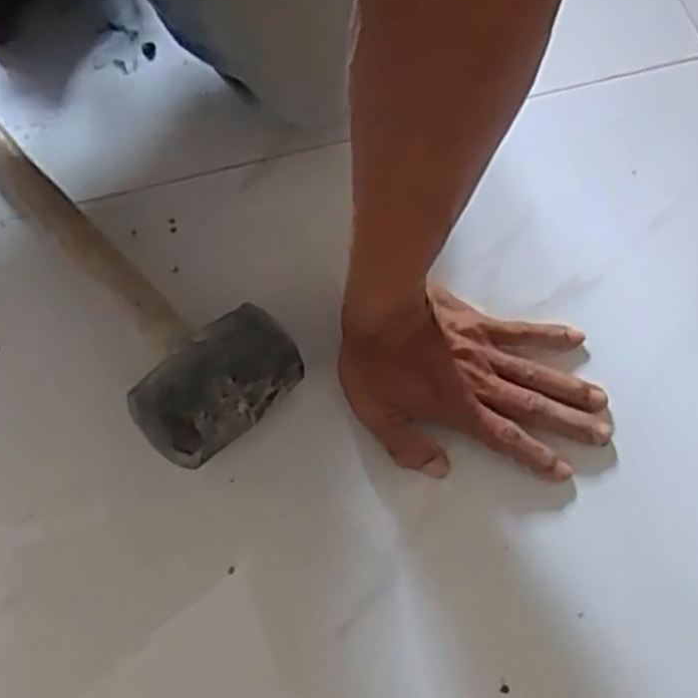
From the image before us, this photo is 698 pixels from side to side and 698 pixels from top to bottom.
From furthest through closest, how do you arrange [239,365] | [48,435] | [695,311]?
[695,311], [48,435], [239,365]

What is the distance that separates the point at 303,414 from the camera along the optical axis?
48.0 centimetres

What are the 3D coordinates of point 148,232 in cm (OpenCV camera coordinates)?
(-13.5, -7.9, 54.6)

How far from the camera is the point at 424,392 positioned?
44.3cm

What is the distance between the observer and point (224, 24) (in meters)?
0.48

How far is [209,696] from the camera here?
435 millimetres

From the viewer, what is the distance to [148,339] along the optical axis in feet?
1.57

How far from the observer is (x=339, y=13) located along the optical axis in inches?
18.97

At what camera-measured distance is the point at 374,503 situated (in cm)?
46.1

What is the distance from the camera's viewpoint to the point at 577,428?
463mm

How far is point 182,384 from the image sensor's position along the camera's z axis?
426 millimetres

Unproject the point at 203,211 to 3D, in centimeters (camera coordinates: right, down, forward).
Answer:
(-9.8, -9.3, 54.5)

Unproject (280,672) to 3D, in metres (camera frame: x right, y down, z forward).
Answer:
(-0.038, 0.178, 0.437)

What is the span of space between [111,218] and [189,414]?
0.644ft

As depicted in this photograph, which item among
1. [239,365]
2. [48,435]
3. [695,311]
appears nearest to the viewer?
[239,365]

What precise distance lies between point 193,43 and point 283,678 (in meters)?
0.40

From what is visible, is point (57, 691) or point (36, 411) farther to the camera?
point (36, 411)

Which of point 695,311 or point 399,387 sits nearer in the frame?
point 399,387

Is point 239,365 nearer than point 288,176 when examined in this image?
Yes

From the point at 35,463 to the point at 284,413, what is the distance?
0.15 metres

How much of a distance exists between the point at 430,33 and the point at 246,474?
27.1 cm

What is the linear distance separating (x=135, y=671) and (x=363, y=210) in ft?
0.91

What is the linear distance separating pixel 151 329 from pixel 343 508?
0.504 feet
